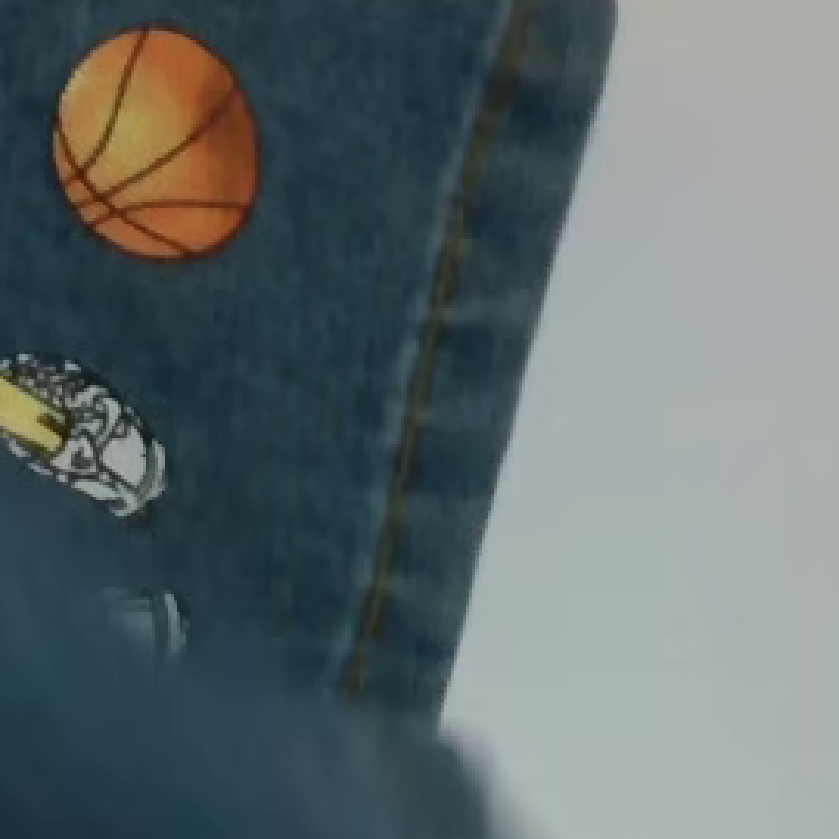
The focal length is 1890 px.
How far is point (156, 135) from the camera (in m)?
0.231
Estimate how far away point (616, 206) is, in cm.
26.3
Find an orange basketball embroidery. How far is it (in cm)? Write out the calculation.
Location: (156, 128)
Edge pixels: (155, 29), (155, 256)
Size in pixels = 256 - 29 = 227 px
Physical size ≈ 2.7 cm
Depth = focal length · physical size / size in pixels = 1890 · 2.7 / 227 = 22.5 cm
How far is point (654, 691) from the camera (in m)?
0.276
